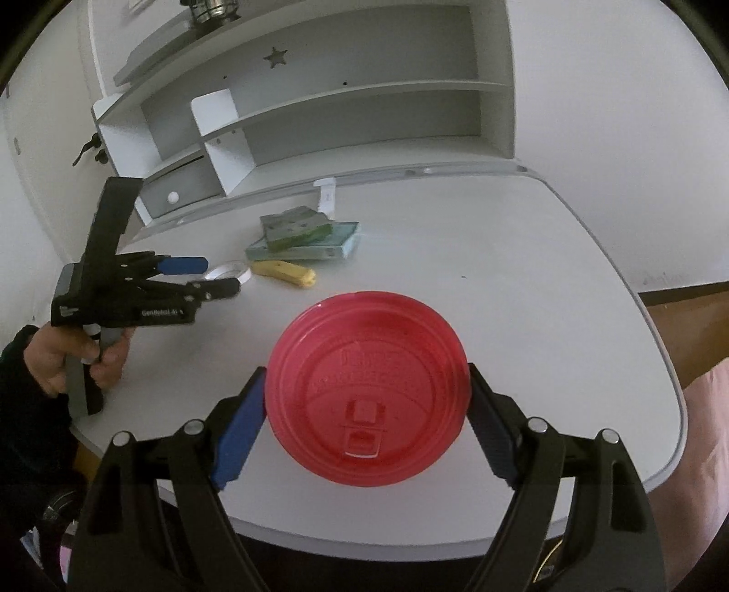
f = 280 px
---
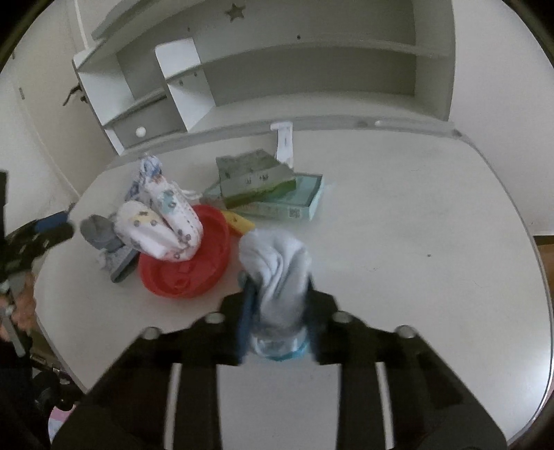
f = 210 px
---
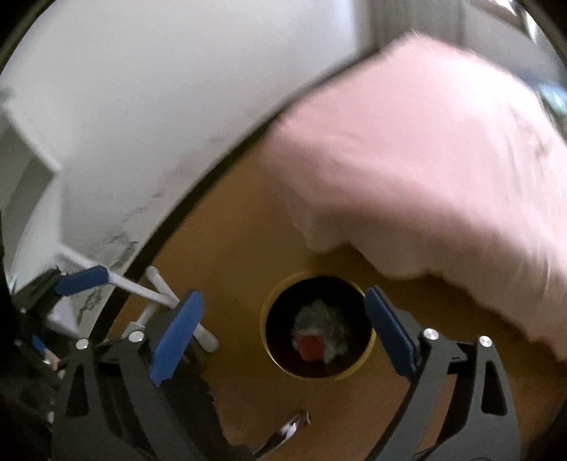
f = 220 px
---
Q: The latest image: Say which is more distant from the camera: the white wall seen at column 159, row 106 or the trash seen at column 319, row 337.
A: The white wall.
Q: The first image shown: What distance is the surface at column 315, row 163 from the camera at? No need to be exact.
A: 450 mm.
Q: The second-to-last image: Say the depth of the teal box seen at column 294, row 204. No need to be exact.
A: 155 mm.
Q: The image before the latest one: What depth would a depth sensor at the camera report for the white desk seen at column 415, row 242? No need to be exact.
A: 138 mm.
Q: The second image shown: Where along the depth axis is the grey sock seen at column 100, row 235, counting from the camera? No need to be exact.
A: 141 mm.
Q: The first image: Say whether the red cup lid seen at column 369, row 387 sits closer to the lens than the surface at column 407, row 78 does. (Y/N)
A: Y.
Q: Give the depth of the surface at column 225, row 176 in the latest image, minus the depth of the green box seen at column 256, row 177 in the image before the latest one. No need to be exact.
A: 885 mm.
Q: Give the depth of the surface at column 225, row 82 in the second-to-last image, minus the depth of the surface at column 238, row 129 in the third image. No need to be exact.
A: -630 mm.
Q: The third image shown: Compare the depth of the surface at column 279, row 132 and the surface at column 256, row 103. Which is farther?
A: The surface at column 256, row 103.
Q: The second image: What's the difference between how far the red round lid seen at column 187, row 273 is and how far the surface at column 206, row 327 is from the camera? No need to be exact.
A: 80 mm.
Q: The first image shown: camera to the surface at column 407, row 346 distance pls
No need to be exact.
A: 112 mm.
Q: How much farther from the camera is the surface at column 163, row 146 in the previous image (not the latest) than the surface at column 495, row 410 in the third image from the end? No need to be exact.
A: 278 mm.
